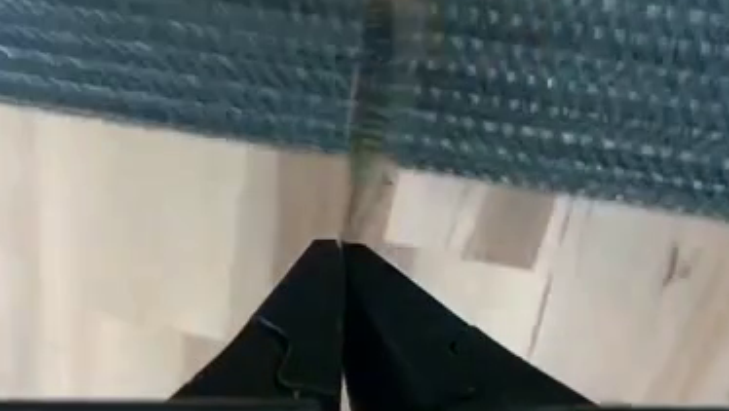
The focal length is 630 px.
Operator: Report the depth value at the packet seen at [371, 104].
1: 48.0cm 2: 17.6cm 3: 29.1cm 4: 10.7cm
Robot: 2: 17.6cm
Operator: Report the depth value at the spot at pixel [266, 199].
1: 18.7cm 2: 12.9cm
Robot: 1: 18.7cm
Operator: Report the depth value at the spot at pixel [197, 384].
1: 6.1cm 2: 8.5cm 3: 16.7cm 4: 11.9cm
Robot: 1: 6.1cm
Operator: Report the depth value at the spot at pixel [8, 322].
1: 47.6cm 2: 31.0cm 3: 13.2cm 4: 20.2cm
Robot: 4: 20.2cm
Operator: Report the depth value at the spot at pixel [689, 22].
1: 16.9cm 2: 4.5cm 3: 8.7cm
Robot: 1: 16.9cm
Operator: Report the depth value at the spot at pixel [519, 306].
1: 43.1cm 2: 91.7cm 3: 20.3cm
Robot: 3: 20.3cm
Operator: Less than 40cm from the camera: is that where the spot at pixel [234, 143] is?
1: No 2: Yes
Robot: 2: Yes
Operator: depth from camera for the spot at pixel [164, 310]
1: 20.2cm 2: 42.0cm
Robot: 1: 20.2cm
